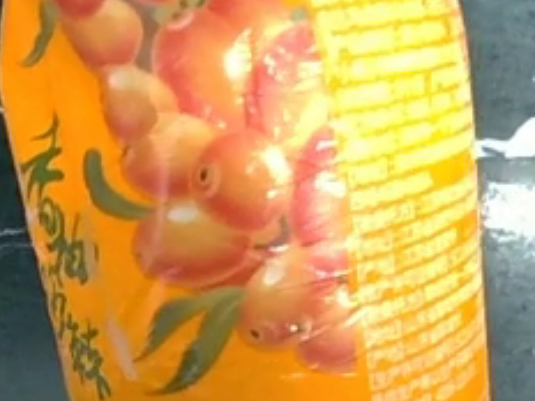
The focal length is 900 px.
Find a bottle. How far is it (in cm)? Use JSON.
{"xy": [236, 58], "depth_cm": 9.5}
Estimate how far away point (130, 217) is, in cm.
10.3
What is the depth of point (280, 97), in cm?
9.7
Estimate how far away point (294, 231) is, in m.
0.101
